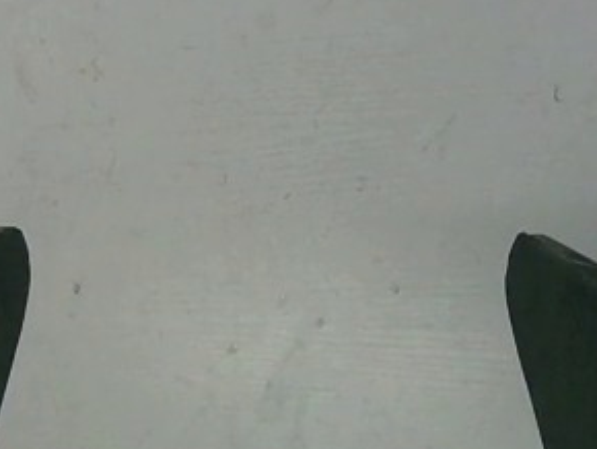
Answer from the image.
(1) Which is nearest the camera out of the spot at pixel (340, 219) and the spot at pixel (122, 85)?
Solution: the spot at pixel (340, 219)
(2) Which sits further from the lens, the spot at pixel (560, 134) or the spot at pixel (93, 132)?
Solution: the spot at pixel (93, 132)
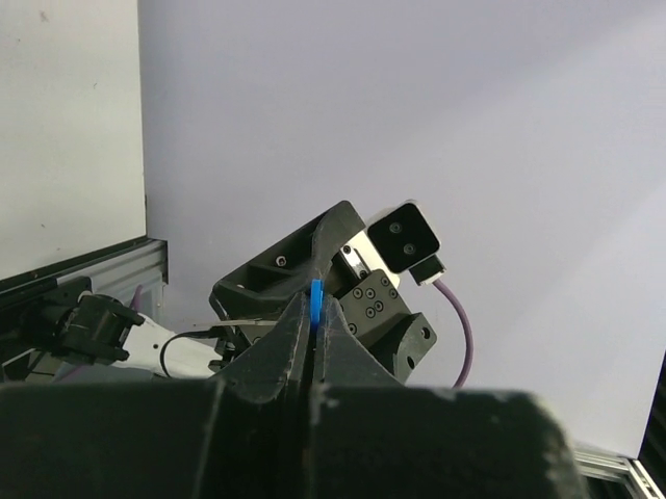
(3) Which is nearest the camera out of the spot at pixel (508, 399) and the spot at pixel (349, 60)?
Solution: the spot at pixel (508, 399)
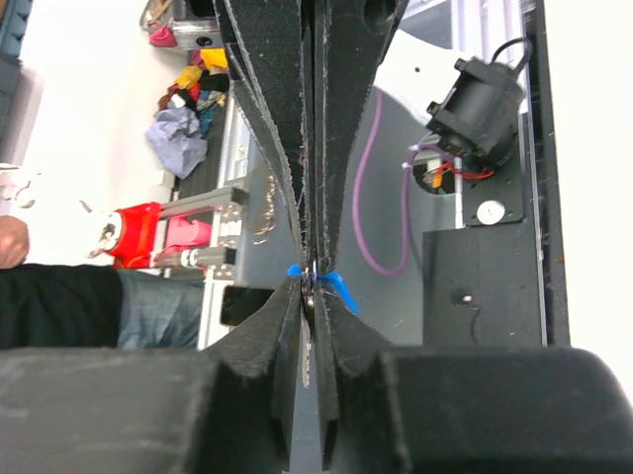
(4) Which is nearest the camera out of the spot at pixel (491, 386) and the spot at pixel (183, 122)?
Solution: the spot at pixel (491, 386)
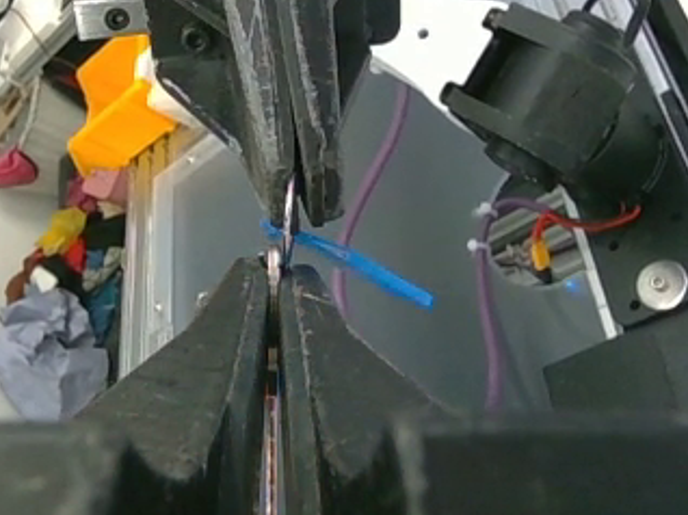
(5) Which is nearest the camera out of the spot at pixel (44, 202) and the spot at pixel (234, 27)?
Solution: the spot at pixel (234, 27)
